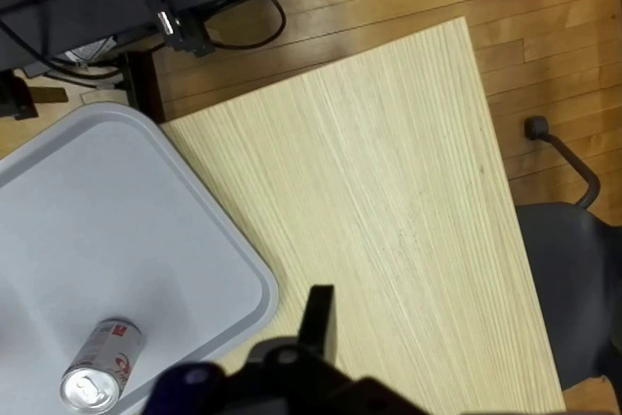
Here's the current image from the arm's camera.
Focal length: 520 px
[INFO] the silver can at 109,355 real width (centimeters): 5.5
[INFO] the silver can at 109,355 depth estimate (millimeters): 527
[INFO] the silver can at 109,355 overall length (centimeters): 10.5
